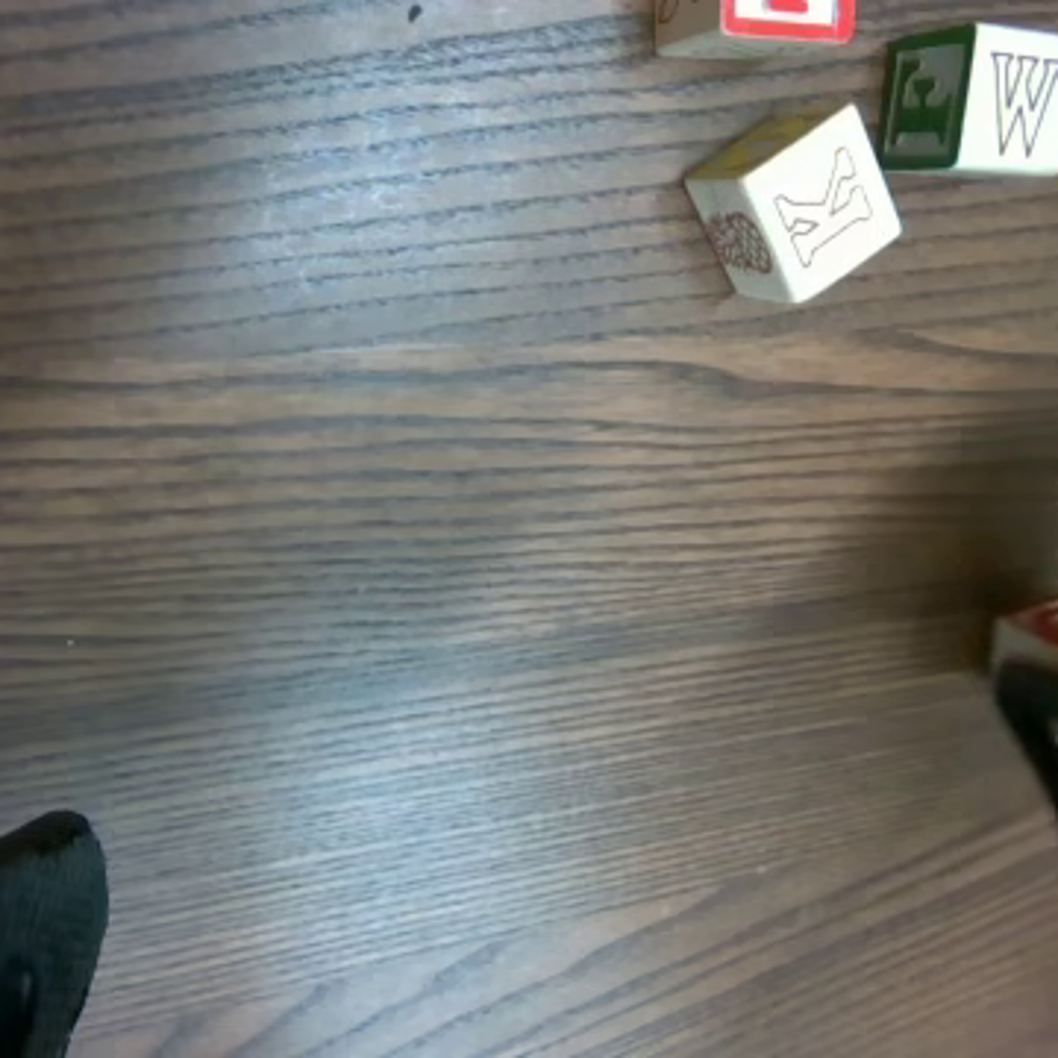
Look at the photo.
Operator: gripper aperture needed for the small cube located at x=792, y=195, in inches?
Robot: around 1.5 inches
